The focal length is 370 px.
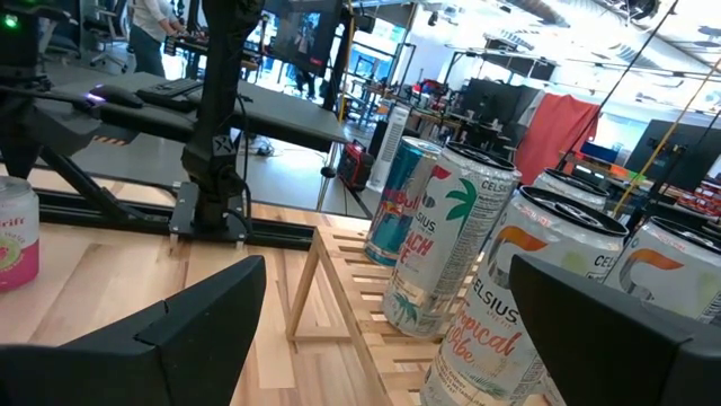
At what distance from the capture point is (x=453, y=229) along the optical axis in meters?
0.268

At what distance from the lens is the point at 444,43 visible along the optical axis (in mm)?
5210

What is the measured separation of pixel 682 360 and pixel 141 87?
1.315 meters

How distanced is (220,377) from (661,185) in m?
2.988

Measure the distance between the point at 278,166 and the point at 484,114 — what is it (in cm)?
264.2

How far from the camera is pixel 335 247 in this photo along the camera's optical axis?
16.07 inches

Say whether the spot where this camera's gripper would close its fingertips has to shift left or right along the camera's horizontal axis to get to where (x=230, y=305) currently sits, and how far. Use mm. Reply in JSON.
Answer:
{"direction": "left", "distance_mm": 39}

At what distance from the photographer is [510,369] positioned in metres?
0.194

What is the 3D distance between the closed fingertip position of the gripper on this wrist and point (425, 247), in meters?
0.177

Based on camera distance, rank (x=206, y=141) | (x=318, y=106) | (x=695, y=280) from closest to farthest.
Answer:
(x=695, y=280) → (x=206, y=141) → (x=318, y=106)

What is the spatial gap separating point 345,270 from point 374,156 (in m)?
3.670

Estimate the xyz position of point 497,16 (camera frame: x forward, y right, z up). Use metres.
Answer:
(5.051, 1.950, 2.637)

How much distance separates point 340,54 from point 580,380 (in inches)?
56.54

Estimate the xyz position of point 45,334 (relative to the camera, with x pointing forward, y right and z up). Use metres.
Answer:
(0.388, -0.335, -0.138)

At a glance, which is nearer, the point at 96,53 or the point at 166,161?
the point at 166,161

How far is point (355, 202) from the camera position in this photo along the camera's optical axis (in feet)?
11.411

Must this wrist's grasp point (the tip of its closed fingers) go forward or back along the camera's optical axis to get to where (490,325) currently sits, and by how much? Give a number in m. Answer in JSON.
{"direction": "forward", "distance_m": 0.088}

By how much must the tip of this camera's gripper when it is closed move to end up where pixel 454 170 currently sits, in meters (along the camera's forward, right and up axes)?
(0.150, 0.058, 0.043)

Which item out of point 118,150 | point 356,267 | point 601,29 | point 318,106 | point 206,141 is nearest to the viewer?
point 356,267

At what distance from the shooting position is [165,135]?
1001mm

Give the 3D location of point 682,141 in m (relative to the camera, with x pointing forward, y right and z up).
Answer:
(2.250, 2.023, 0.399)

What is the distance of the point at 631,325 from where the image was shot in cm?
6.4

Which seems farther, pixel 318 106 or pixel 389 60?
pixel 389 60

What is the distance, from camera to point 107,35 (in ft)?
13.171

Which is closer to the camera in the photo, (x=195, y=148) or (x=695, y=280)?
(x=695, y=280)

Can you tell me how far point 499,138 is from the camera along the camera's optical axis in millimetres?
4497

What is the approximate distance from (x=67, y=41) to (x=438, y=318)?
5.128m
